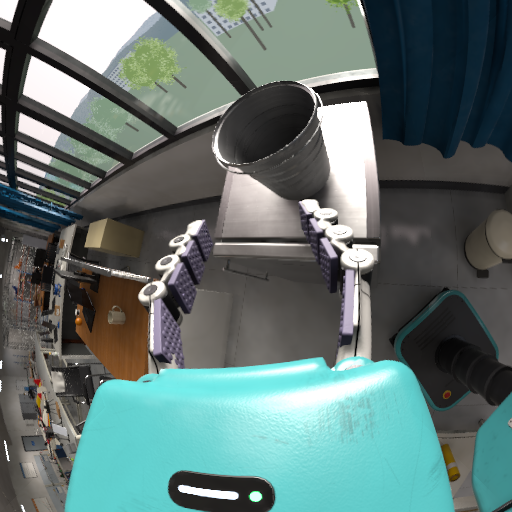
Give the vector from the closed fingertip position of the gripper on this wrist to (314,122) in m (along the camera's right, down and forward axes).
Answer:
(0.124, -0.264, 0.250)

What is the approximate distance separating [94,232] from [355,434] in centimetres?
311.6

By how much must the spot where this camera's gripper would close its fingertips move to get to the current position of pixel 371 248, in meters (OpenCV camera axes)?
(0.294, -0.004, 0.367)

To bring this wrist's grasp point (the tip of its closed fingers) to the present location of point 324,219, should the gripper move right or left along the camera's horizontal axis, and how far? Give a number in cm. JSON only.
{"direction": "right", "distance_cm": 4.1}

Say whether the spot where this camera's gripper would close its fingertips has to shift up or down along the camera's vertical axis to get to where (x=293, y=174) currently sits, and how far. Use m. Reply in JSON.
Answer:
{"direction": "up", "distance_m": 0.178}

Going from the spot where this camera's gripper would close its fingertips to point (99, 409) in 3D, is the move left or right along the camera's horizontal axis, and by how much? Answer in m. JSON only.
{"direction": "left", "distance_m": 0.037}

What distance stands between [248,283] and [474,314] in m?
1.496

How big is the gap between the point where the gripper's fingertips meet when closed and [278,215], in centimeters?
53.8

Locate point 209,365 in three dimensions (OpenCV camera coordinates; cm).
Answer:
(-34.0, 80.0, 147.9)

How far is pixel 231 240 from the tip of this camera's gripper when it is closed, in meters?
0.622

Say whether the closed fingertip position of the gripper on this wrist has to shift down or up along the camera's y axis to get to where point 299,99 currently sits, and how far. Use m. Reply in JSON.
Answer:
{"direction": "up", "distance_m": 0.390}

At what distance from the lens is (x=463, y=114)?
379mm

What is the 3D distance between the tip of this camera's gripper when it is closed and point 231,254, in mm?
593

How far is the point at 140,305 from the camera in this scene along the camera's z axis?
1115 mm

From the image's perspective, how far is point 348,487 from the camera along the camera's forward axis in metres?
0.019

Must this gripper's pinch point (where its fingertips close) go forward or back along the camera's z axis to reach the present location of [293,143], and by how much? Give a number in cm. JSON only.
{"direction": "forward", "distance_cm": 23.9}

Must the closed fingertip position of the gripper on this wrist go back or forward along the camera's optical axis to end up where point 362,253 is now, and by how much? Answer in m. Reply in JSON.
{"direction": "back", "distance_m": 0.060}

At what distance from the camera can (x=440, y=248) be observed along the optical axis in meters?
1.037

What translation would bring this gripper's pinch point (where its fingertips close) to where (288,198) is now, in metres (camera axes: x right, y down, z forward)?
(0.098, -0.156, 0.496)

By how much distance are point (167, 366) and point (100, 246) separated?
8.741 ft
